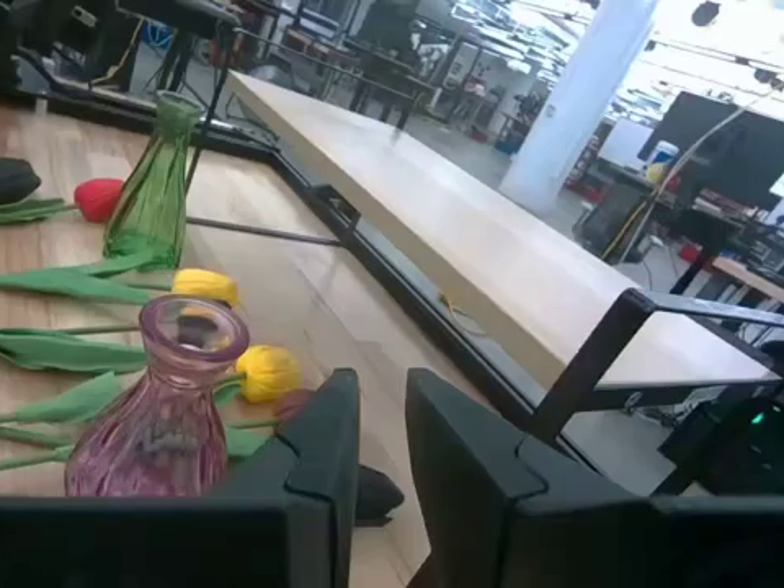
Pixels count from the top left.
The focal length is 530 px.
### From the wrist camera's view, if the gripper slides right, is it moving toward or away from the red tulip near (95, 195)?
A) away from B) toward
A) away from

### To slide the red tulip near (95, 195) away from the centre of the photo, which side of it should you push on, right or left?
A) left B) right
B) right

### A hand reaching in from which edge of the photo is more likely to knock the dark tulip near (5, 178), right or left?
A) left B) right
A) left

